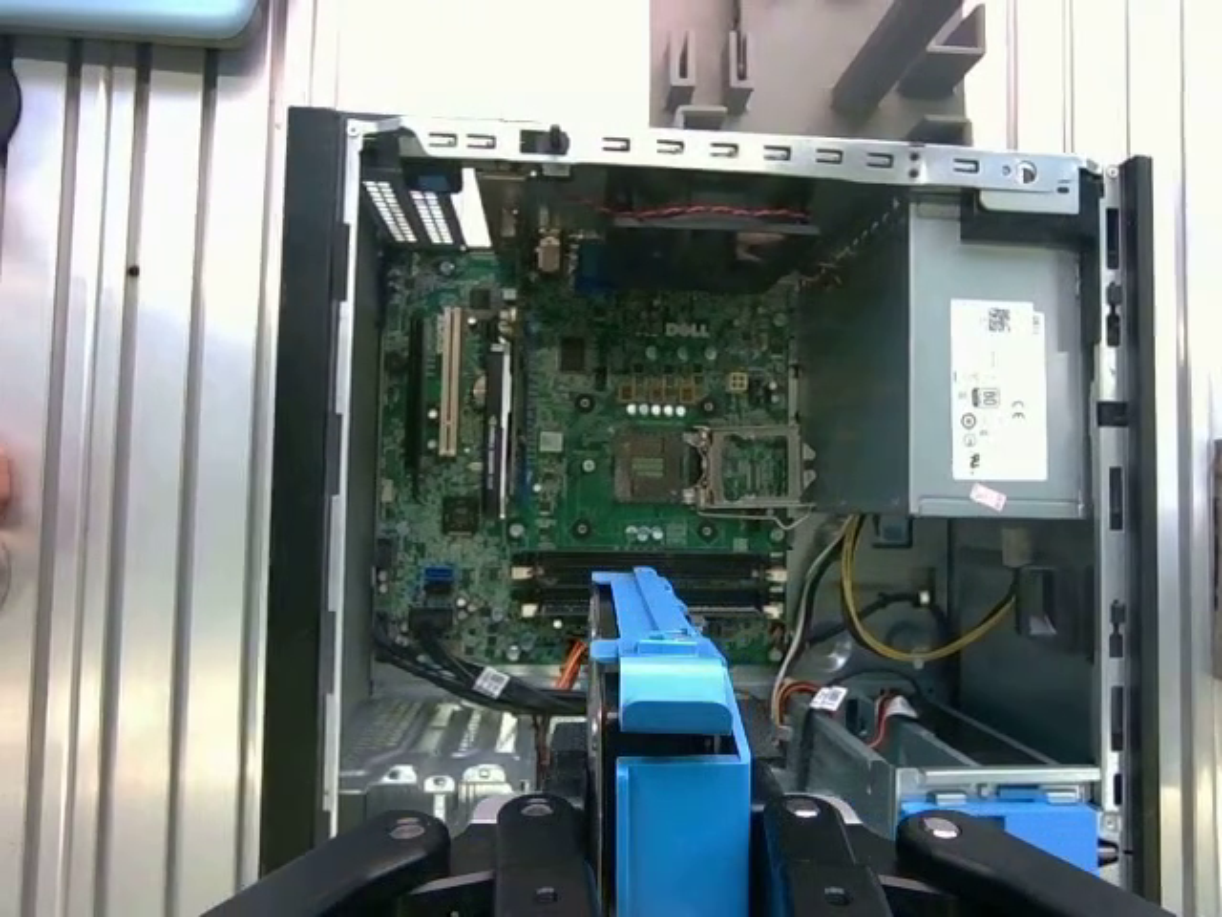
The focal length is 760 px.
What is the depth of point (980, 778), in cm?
30.9
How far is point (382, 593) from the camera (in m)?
0.429
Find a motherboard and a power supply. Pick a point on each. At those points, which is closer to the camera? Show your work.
Motherboard: at (613, 440), depth: about 45.4 cm
Power supply: at (972, 381), depth: about 32.5 cm
Depths: 32.5 < 45.4
Closer: power supply
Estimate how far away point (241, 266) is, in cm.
46.1
